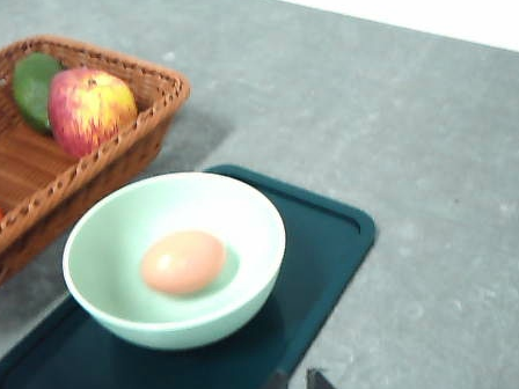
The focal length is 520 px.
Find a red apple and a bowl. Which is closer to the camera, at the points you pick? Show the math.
Red apple: pixel (92, 102), depth ≈ 41.0 cm
Bowl: pixel (109, 240), depth ≈ 35.0 cm
Comparison: 35.0 < 41.0
Closer to the camera: bowl
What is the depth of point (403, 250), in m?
0.404
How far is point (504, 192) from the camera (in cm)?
45.0
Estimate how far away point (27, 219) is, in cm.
33.7
